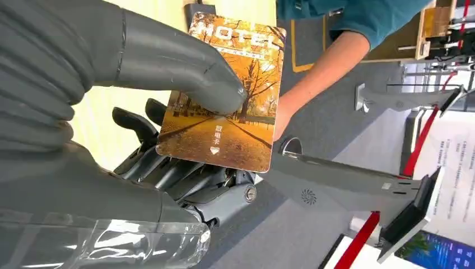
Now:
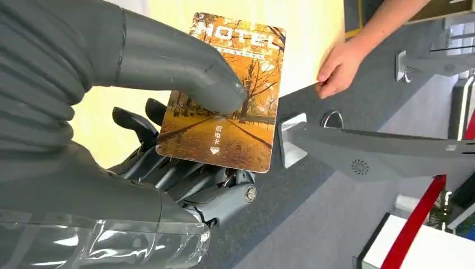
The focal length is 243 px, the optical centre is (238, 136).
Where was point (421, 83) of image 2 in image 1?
[376, 115]
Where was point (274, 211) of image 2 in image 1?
[227, 234]
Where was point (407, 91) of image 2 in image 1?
[365, 120]
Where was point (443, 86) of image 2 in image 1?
[398, 117]
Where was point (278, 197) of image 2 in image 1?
[232, 220]
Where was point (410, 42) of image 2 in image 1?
[369, 76]
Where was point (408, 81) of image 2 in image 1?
[366, 111]
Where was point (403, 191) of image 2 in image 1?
[357, 215]
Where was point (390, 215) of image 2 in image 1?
[344, 236]
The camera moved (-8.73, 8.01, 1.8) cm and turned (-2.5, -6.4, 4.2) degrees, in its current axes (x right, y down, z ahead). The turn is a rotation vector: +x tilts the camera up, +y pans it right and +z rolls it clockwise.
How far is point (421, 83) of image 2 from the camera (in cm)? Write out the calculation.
In image 1: (376, 115)
Lens distortion: small
Corrected for the turn = (376, 115) rotated by (2.5, 6.4, -4.2) degrees = (413, 90)
Shift in x = 413 - 421 = -8 px, too small to triangulate
Estimated depth ~ 382.7 cm
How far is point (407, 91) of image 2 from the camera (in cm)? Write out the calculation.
In image 1: (365, 120)
Lens distortion: small
Corrected for the turn = (365, 120) rotated by (2.5, 6.4, -4.2) degrees = (401, 97)
Shift in x = 401 - 407 = -6 px, too small to triangulate
Estimated depth ~ 341.1 cm
